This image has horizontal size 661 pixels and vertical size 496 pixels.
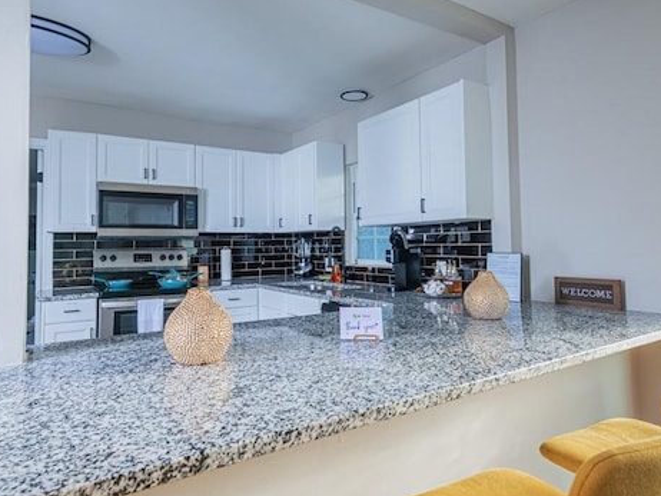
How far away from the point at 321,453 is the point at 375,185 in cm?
229

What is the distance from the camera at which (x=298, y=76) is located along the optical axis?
3.32 m

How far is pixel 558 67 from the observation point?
7.51 ft

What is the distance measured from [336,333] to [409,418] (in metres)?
0.44

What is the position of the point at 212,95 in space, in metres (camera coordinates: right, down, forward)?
(-0.95, -1.26, 3.77)

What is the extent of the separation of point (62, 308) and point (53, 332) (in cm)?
18

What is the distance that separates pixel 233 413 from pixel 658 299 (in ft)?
6.22

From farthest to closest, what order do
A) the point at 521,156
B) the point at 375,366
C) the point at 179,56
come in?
the point at 179,56 → the point at 521,156 → the point at 375,366

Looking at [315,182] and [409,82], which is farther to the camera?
[315,182]

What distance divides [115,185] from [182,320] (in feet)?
9.96

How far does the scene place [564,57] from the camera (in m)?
2.26

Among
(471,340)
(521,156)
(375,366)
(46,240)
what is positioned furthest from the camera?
(46,240)

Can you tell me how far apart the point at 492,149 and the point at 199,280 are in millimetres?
1903

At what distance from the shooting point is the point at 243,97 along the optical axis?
383 cm

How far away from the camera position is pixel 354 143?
4009 mm

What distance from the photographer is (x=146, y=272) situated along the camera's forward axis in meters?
4.32

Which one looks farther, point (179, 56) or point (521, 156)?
point (179, 56)

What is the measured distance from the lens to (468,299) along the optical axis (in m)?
1.88

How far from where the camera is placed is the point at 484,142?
2.60 m

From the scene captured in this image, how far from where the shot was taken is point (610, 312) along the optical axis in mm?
1971

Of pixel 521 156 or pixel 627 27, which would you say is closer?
pixel 627 27

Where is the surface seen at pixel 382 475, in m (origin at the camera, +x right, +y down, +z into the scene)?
(0.14, 0.61, 1.26)

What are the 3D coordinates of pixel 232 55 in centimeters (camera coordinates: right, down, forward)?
(-63, -126, 297)
